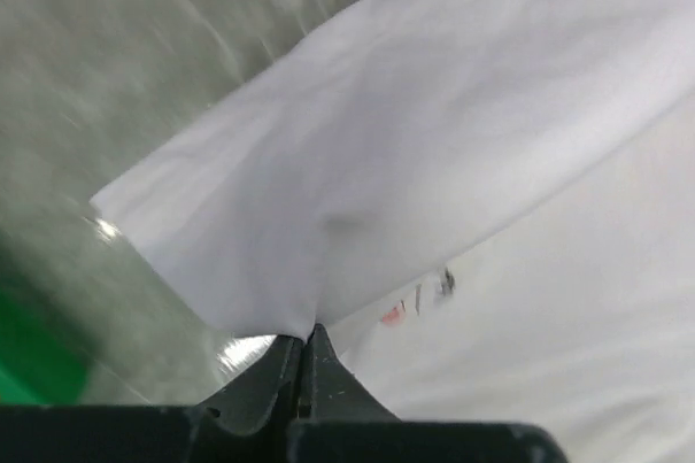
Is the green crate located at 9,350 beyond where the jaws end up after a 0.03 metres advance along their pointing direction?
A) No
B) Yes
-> A
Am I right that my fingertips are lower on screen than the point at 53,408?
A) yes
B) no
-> B
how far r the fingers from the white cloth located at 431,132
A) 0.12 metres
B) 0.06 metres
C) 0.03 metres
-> A
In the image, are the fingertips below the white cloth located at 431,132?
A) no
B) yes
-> B
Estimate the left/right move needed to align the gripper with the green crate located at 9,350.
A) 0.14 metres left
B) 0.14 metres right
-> A
